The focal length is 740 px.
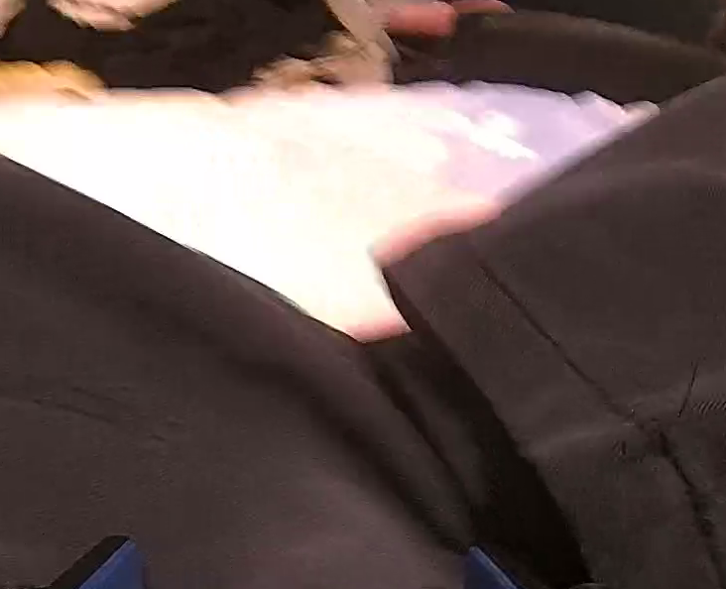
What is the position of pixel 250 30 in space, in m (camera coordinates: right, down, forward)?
(-0.149, -0.368, 0.983)

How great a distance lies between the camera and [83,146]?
40.5 centimetres

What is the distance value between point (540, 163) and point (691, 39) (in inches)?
41.48

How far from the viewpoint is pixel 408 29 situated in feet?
4.299

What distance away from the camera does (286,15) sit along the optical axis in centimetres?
104.5

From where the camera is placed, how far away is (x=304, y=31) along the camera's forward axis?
1071 millimetres

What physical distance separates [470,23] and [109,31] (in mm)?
476

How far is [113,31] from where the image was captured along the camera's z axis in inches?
35.75

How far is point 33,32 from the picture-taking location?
0.902 metres

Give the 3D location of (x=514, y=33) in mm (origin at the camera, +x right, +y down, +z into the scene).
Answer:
(203, -348, 938)

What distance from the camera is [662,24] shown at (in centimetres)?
137.8

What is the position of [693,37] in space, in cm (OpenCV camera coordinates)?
(65.3, -51.7, 131.1)

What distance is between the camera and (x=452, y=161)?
0.482m

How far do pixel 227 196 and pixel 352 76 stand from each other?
0.758 metres

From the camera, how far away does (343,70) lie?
108.3 cm
